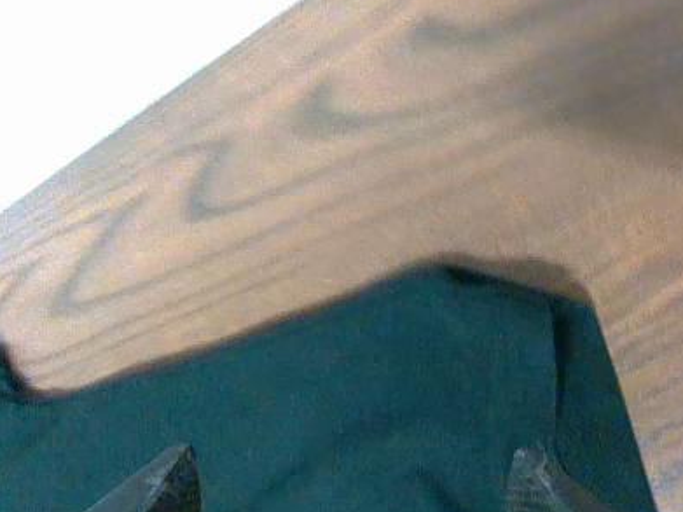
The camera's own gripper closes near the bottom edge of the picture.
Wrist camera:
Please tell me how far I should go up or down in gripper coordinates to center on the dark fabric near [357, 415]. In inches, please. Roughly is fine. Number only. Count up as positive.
-4
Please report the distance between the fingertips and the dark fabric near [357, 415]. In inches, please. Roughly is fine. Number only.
7
